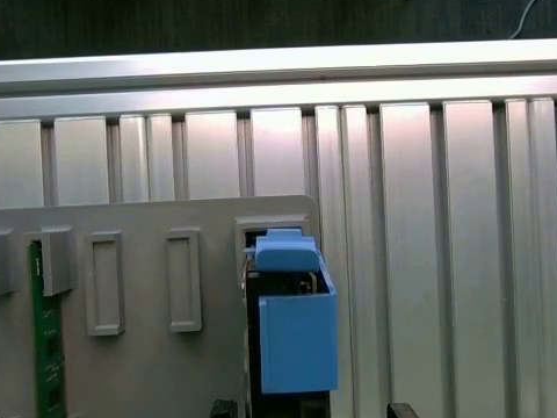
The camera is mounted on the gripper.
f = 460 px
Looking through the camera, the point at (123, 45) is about 43 inches away.
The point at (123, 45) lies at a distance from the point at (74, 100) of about 35 inches.
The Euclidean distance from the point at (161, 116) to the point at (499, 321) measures 10 inches.
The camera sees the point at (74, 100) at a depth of 11 inches.
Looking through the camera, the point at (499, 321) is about 11 inches away.
